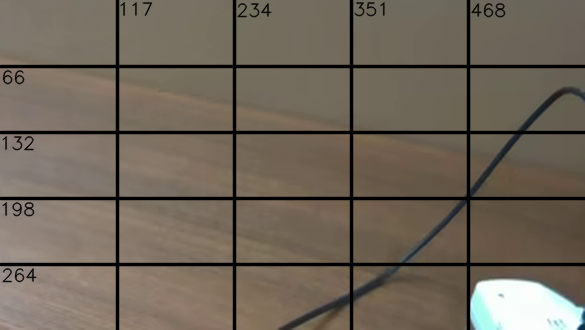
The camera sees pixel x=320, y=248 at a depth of 44.9 cm.
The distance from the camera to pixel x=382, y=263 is 44.1 cm.
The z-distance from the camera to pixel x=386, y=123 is 63.6 cm.
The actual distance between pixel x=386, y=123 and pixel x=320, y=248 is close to 22.7 cm.
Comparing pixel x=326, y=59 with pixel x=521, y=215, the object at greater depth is pixel x=326, y=59.
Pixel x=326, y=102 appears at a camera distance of 64.5 cm.
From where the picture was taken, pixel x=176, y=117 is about 61.9 cm away.
